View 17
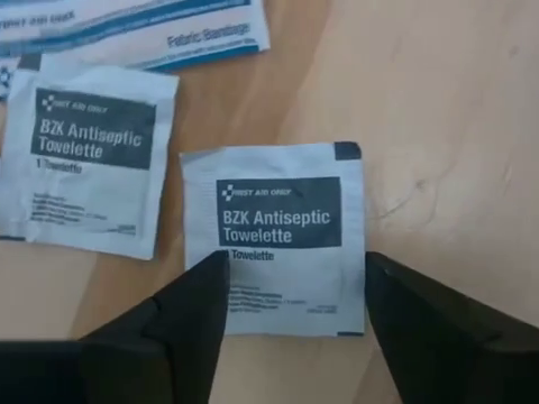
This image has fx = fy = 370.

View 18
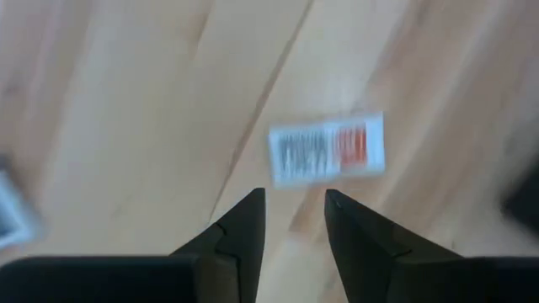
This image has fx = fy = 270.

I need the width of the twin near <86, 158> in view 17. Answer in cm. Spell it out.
five centimetres

